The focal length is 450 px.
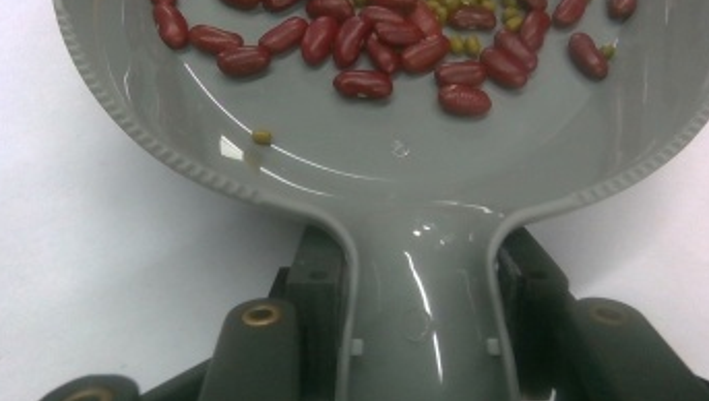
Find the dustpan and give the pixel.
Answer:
[414,162]

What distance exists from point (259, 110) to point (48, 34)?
0.105 m

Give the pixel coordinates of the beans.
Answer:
[414, 29]

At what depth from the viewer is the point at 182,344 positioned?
0.121 metres

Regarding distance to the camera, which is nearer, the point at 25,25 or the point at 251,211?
the point at 251,211

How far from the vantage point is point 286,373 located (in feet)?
0.188

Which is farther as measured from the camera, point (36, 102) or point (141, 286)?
point (36, 102)

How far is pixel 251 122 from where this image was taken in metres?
0.122

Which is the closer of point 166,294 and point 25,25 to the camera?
point 166,294

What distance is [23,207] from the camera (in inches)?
5.39

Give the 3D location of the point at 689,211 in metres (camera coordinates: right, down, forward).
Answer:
(0.119, 0.004, 0.154)

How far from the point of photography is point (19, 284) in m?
0.126

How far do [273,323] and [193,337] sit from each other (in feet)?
0.218

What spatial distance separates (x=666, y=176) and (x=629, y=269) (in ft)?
0.145

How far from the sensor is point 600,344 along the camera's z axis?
2.39 inches

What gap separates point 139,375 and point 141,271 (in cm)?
2.8

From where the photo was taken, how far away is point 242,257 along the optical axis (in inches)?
5.21

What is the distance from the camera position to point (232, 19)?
0.463 ft

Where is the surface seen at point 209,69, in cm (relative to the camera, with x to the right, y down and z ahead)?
(-4.1, -3.7, 13.0)
